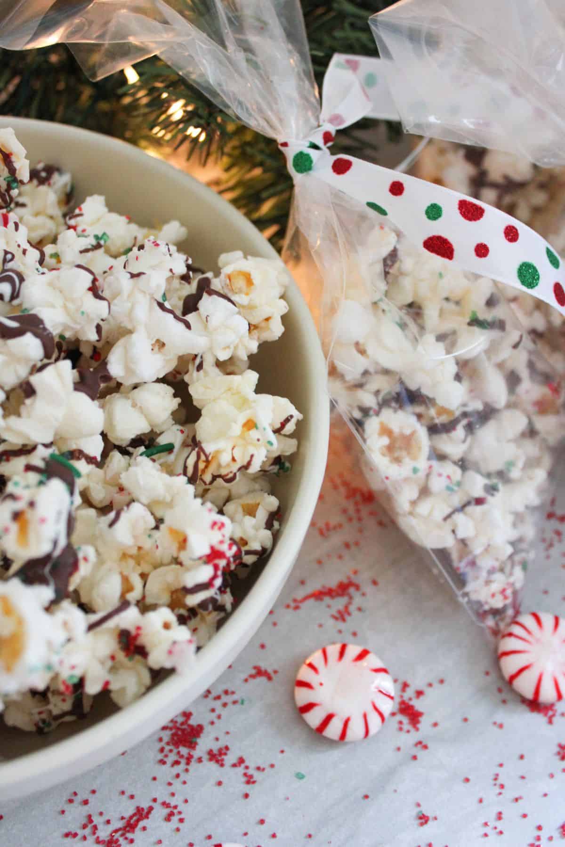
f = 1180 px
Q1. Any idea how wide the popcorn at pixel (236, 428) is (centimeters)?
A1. about 2.6 cm

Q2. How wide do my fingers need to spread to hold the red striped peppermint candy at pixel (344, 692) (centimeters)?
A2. about 2.5 cm

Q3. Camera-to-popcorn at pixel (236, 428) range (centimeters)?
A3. about 26.1 cm

